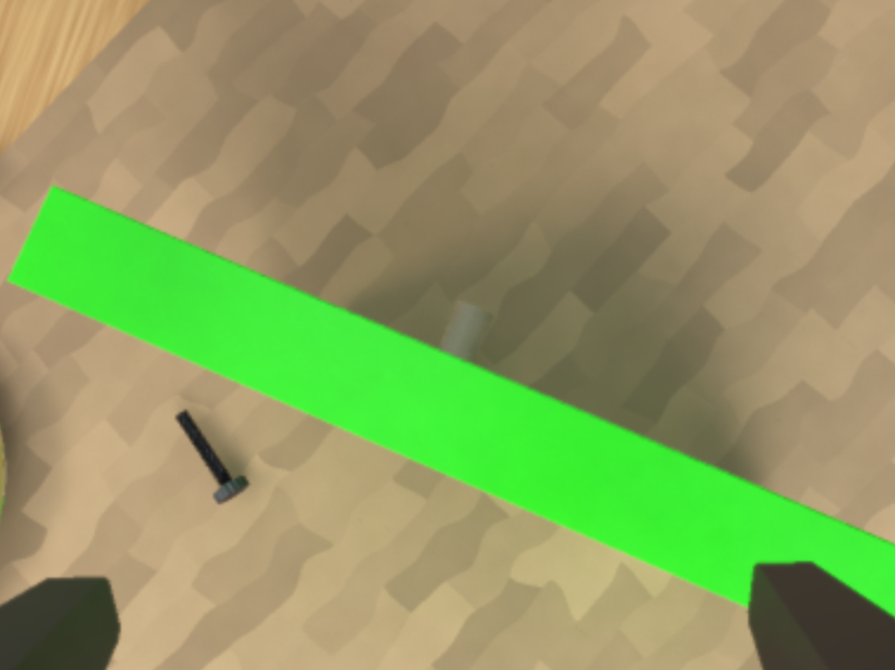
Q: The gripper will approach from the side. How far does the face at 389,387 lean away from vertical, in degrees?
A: 90
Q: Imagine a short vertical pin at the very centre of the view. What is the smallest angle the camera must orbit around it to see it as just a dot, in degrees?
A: 10
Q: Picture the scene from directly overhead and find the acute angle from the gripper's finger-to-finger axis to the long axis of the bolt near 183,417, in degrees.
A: 56
